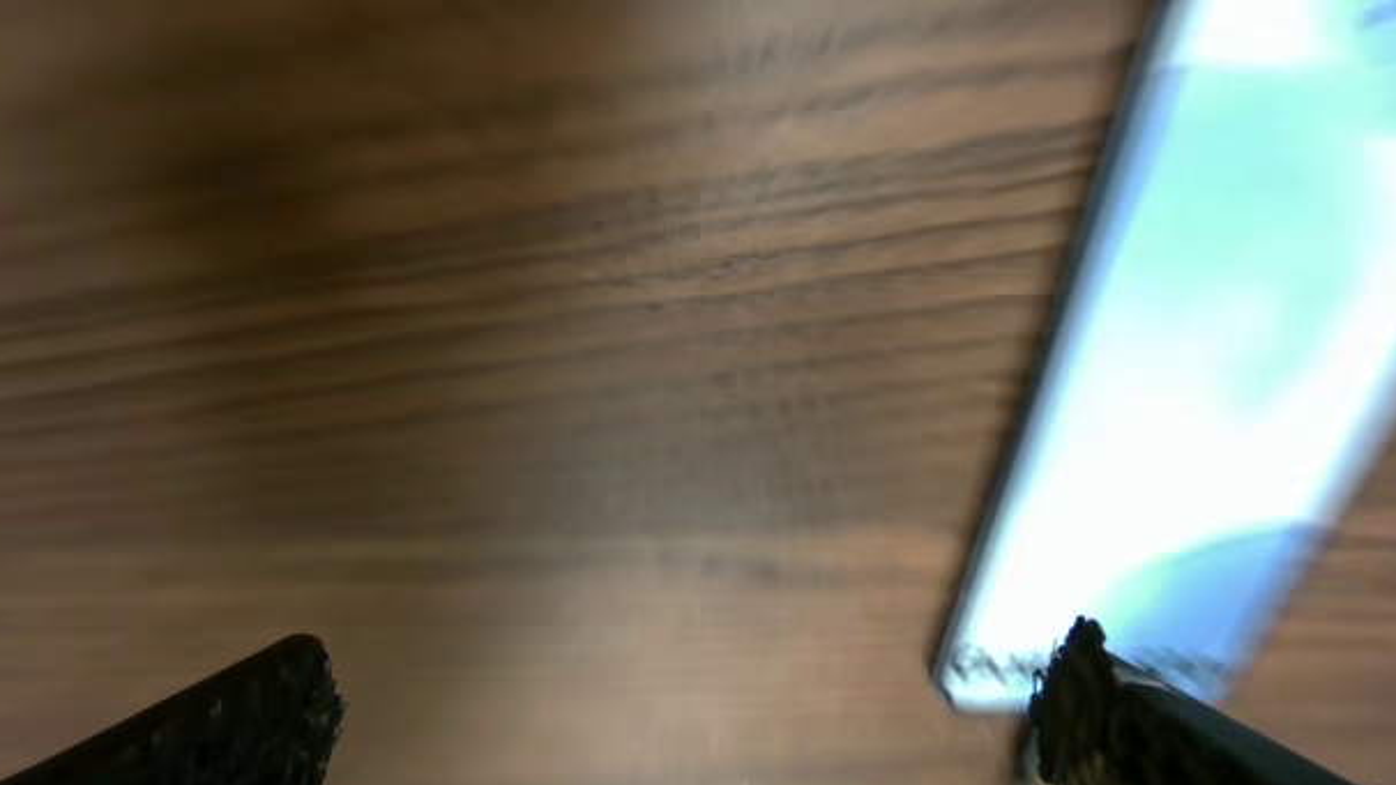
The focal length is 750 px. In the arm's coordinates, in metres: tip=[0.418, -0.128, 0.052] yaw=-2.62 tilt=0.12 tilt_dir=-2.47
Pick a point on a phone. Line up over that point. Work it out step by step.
Phone: pixel (1235, 360)
Where the gripper would land: (663, 463)
Gap right in the picture ~ 0.108 m
Gap up in the picture ~ 0.022 m
Picture right, in the arm's axes = (cos(yaw), sin(yaw)) = (cos(-2.62), sin(-2.62)) = (-0.867, -0.498)
Picture up, in the arm's axes = (-sin(yaw), cos(yaw)) = (0.498, -0.867)
Move = gap right * picture right + gap up * picture up = 0.108 * (-0.867, -0.498) + 0.022 * (0.498, -0.867) = (-0.083, -0.073) m
Target = tip + move = (0.418, -0.128) + (-0.083, -0.073) = (0.335, -0.201) m
Length of the move = sqrt((-0.083)**2 + (-0.073)**2) = 0.111 m
Lined up before moving (within 0.02 m)? 0.111 >= 0.02, so no
